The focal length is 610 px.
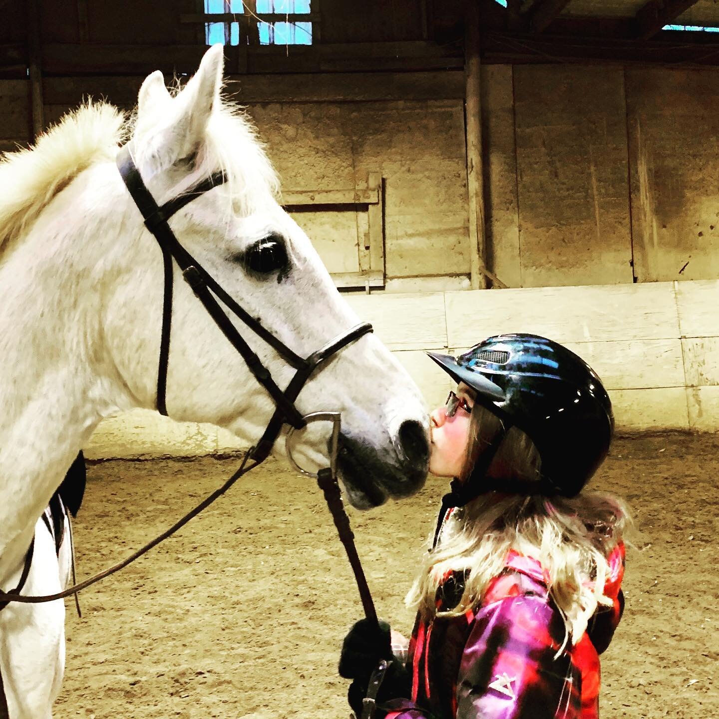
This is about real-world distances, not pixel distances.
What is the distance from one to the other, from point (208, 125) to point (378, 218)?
5.60m

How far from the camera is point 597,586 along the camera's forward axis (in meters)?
0.95

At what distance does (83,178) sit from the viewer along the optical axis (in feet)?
3.78

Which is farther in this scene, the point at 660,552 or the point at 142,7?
the point at 142,7

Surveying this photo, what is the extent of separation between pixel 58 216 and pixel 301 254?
44 cm

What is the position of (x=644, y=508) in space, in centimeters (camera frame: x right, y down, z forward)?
(186, 97, 401)

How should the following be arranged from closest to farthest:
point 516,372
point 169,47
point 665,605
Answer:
point 516,372 < point 665,605 < point 169,47

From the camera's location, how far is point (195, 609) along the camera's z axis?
10.2ft

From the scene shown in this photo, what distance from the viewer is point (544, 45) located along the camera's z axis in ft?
22.1

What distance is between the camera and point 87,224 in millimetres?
1095

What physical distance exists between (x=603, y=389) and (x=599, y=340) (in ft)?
14.1

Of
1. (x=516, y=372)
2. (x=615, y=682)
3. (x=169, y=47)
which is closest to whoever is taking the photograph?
(x=516, y=372)

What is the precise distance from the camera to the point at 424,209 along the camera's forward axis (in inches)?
261

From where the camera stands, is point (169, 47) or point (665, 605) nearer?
point (665, 605)

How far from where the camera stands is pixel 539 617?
2.79ft

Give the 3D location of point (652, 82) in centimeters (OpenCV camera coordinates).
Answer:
(327, -310, 686)

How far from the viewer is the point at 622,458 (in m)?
4.77

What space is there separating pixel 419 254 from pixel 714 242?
10.9 ft

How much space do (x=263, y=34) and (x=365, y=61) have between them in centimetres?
113

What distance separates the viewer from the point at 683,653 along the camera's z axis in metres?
2.69

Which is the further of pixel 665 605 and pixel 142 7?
pixel 142 7

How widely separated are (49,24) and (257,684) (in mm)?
6814

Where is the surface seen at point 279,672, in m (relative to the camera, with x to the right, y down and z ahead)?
(-0.35, 1.35, 2.65)
